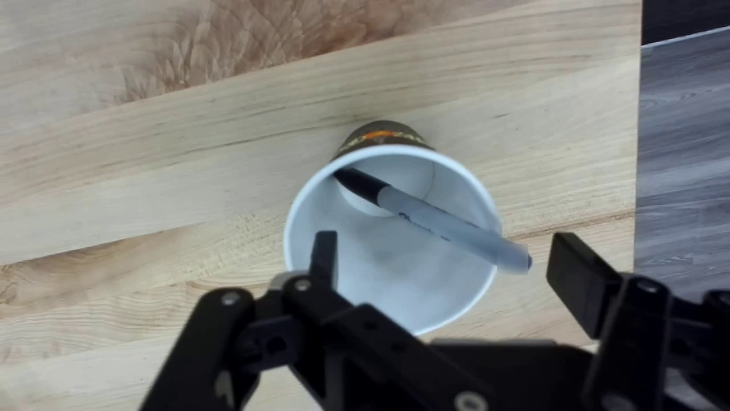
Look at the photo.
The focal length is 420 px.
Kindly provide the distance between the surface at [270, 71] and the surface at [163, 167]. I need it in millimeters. approx 95 millimeters
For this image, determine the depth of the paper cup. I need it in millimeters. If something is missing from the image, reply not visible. Approximately 243 millimeters.
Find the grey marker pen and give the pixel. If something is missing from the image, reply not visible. [433, 221]
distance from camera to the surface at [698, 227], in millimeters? About 1309 millimeters from the camera.
